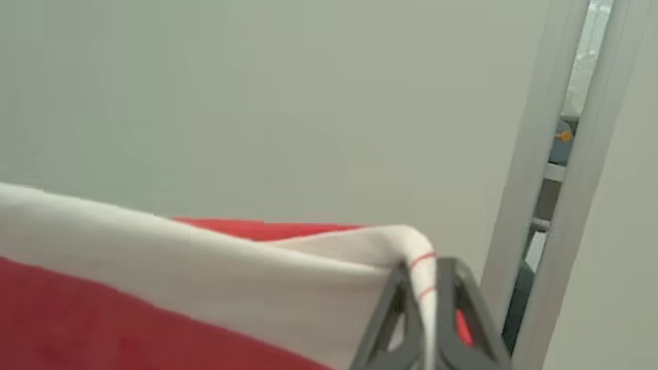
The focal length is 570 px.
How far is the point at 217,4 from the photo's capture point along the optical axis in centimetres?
50.0

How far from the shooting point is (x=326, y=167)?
1.580 ft

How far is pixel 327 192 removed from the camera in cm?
48.3

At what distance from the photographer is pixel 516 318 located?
442 millimetres

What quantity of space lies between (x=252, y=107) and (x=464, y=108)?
181 millimetres

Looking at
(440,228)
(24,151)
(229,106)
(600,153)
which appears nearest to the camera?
(600,153)

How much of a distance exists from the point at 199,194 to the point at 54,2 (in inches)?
9.01

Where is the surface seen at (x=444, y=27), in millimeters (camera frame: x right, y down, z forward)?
(90, -120, 435)

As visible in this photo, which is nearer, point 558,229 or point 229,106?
point 558,229

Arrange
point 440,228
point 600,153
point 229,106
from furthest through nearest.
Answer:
point 229,106
point 440,228
point 600,153

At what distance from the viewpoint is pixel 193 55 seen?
1.703ft

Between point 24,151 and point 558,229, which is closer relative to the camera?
point 558,229

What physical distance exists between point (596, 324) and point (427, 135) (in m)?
0.204

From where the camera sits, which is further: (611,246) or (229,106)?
(229,106)

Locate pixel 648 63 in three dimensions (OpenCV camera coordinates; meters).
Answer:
(0.231, -0.088, 0.388)

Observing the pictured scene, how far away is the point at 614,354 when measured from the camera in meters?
0.420

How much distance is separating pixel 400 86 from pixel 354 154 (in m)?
0.066

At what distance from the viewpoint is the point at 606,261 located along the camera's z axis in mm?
414

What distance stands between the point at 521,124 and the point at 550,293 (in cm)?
13.7

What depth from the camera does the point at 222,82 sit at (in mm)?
511

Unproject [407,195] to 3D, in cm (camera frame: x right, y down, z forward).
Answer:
(6.5, 1.0, 46.0)

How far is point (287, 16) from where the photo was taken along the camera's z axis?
47.7 cm

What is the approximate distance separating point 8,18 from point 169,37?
7.28 inches
